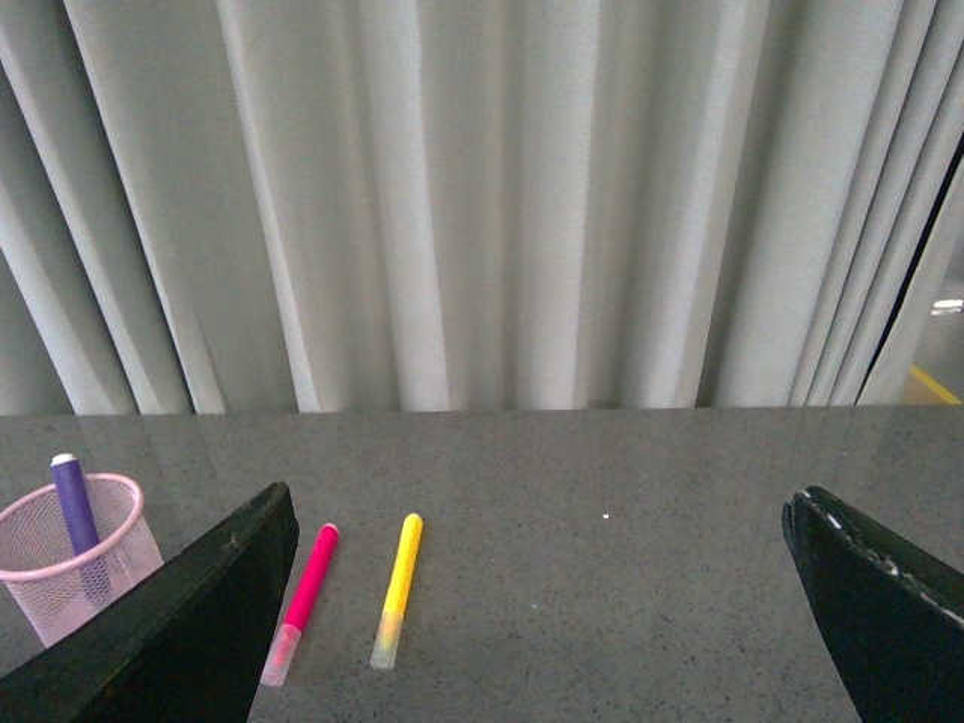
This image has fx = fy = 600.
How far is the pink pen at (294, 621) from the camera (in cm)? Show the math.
Real span: about 13.2 cm
Opposite edges: (268, 686), (334, 524)
Span in the image = sqrt((334 - 268)^2 + (686 - 524)^2) = 175 px
Distance from the camera = focal length * real span / span in the image = 600 * 13.2 / 175 = 45.3 cm
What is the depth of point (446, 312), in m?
0.609
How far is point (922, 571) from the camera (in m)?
0.074
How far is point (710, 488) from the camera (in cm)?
53.5
